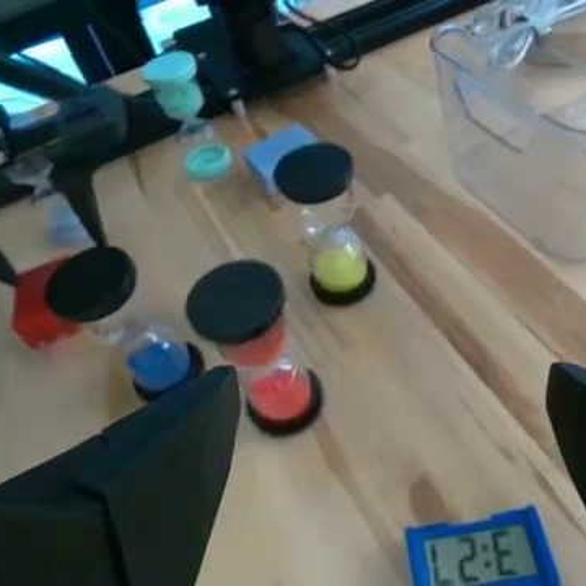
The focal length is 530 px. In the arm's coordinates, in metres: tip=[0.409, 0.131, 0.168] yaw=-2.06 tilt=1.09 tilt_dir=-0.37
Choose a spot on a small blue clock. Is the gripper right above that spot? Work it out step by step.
Small blue clock: pixel (477, 551)
Where the gripper would land: (468, 582)
Offset right in the image ≈ 0.006 m
Offset up in the image ≈ 0.010 m
Image right, in the arm's axes = (cos(yaw), sin(yaw)) = (cos(-2.06), sin(-2.06)) = (-0.470, -0.883)
Image up, in the arm's axes = (-sin(yaw), cos(yaw)) = (0.883, -0.470)
Move = offset right × image right + offset up × image up = 0.006 × (-0.470, -0.883) + 0.010 × (0.883, -0.470) = (0.006, -0.010) m
Goal = tip + move = (0.409, 0.131) + (0.006, -0.010) = (0.415, 0.121) m
Distance to move = √(0.006² + (-0.010)²) = 0.012 m
Lined up (within 0.02 m)? 0.012 < 0.02, so yes
